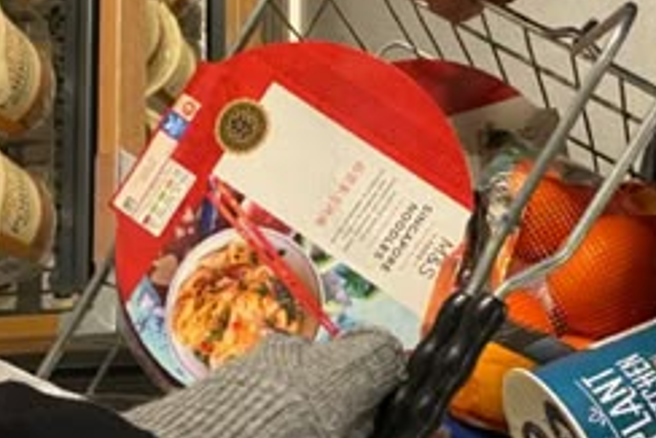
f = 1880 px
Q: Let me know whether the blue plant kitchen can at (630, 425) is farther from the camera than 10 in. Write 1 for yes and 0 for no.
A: 1
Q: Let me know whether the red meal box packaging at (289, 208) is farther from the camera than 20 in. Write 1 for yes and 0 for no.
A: 1
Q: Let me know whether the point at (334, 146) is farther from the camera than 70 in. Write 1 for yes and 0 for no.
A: 0
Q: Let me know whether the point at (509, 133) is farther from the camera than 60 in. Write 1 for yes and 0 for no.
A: 0
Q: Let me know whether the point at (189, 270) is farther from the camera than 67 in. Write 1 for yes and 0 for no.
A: 0
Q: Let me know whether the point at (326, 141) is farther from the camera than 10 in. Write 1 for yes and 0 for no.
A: 1
